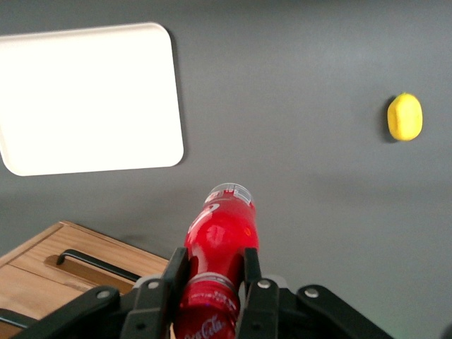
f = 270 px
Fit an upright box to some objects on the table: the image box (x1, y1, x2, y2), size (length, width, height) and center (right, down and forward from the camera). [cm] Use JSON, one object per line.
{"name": "yellow lemon", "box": [388, 93, 422, 141], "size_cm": [8.3, 4.7, 5.0], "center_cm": [32.7, -9.9, 50.3]}

